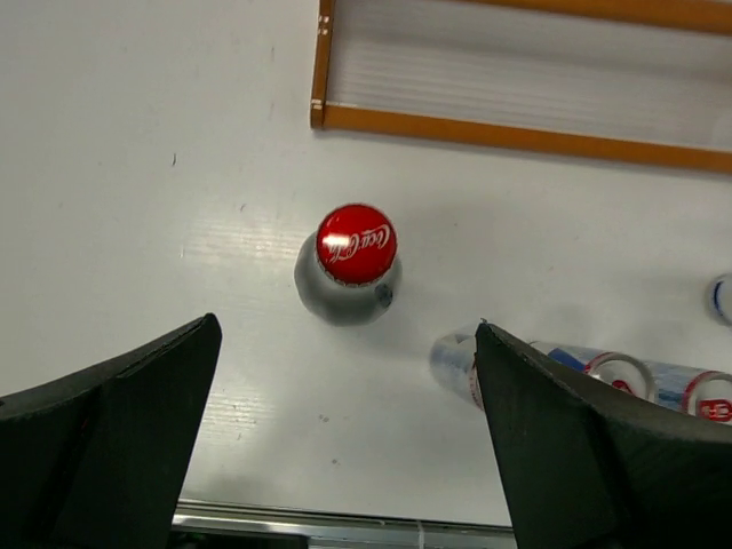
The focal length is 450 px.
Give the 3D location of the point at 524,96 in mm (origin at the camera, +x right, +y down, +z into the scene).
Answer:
(163, -185, 454)

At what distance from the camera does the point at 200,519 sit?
1.297 feet

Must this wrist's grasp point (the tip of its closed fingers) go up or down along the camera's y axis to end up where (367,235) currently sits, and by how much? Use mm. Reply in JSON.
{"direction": "up", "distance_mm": 31}

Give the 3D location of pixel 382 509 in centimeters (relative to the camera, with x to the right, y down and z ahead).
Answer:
(1.7, 21.5, 41.3)

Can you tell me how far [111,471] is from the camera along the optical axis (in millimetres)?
88

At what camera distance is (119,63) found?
430mm

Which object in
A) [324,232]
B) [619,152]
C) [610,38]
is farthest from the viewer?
[610,38]

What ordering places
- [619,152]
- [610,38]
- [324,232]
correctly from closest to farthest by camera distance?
[324,232] < [619,152] < [610,38]

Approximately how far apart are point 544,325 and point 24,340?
0.488 metres

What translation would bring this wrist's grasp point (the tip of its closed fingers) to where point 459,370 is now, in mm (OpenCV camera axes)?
(81, 55, 204)

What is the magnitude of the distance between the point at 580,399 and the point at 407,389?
0.350m

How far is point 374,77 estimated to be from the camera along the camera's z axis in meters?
0.445

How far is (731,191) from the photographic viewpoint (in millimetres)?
462

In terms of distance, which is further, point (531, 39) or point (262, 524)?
point (531, 39)

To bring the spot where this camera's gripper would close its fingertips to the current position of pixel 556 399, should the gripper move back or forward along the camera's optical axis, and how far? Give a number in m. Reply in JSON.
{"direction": "back", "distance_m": 0.064}

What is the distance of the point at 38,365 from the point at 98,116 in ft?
0.786

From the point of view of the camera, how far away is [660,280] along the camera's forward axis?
44.9 centimetres

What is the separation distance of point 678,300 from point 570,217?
5.48 inches

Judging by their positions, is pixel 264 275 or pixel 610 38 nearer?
pixel 264 275

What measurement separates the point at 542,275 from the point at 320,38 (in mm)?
306

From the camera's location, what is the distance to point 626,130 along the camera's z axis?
459 mm

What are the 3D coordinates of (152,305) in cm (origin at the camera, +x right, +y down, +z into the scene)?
(-19.7, 2.7, 41.4)

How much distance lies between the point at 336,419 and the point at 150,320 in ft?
0.641

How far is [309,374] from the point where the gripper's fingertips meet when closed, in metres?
0.282

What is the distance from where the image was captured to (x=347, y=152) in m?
0.437

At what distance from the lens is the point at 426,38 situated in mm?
451

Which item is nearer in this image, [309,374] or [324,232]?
[324,232]
